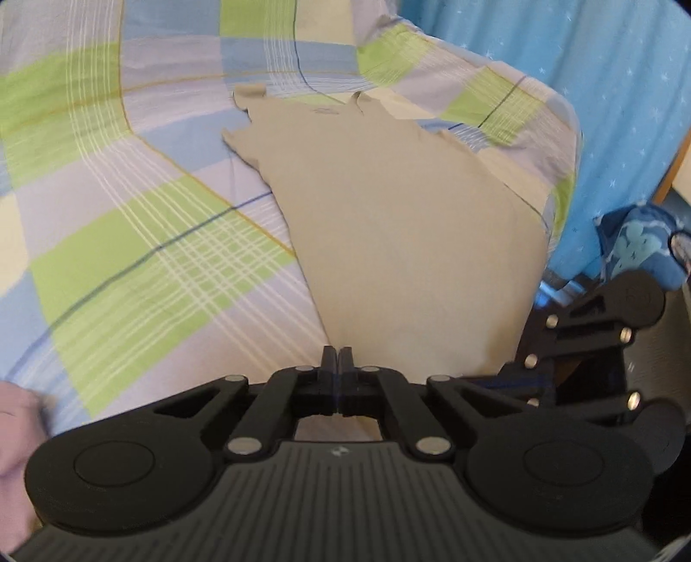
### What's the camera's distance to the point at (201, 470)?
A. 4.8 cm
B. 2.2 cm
A.

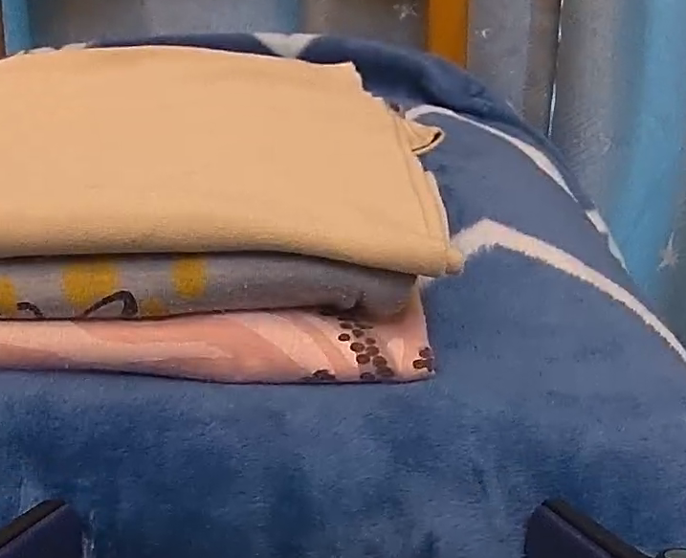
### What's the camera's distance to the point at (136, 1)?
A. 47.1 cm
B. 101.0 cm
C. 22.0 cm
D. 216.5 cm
A.

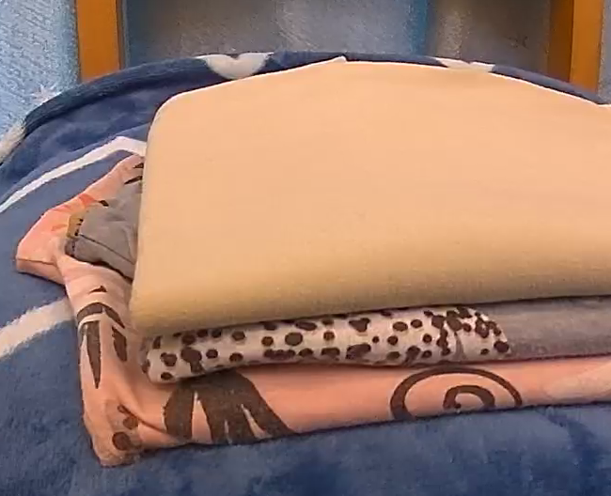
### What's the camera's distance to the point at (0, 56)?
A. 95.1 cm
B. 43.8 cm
B.

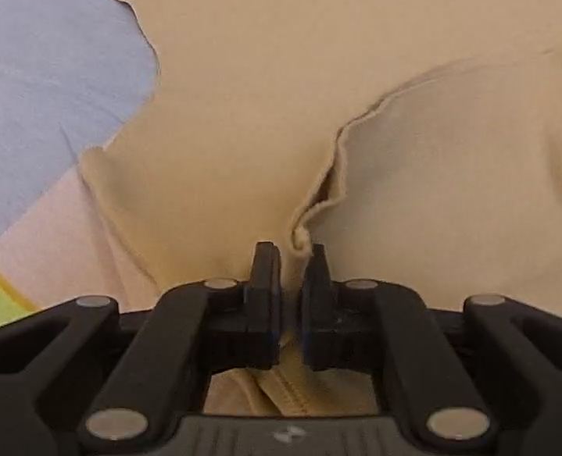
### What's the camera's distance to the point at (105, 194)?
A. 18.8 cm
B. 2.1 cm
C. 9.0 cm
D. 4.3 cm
A.

